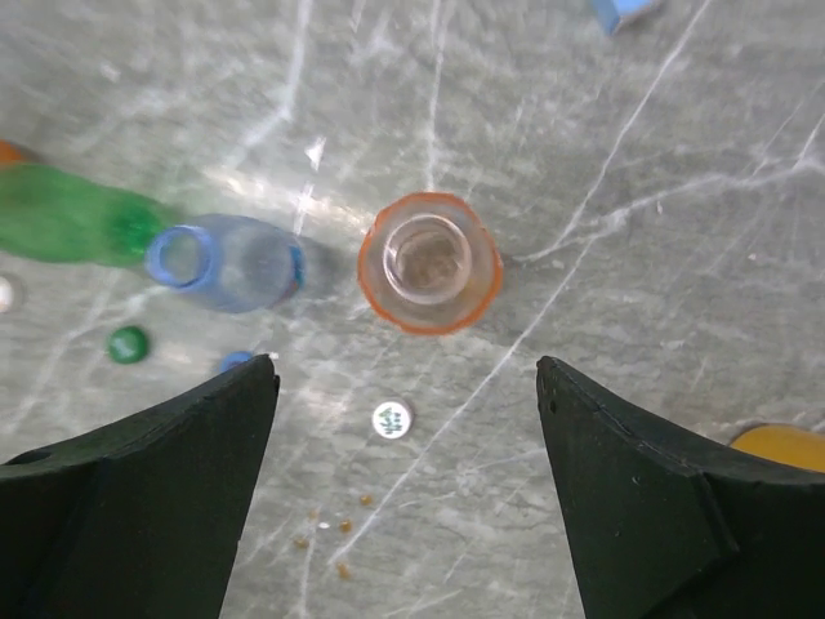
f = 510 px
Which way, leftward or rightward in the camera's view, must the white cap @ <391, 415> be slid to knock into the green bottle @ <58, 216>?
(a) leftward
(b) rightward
a
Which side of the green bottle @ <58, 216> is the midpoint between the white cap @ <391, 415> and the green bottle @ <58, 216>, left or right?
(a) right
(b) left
a
